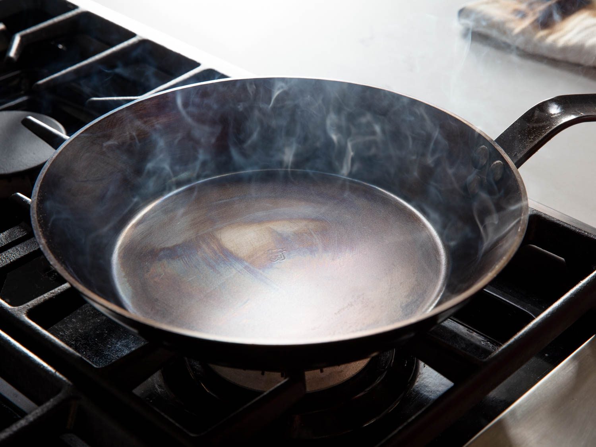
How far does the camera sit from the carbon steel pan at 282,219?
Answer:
24.8 inches.
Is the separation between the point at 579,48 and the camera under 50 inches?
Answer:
yes
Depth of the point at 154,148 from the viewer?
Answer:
Roughly 25.8 inches from the viewpoint.
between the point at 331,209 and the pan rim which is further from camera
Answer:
The point at 331,209 is the farther one.
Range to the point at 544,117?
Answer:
Looks like 21.8 inches.
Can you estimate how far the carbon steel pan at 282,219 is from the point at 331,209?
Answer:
About 1.5 inches, straight-line.
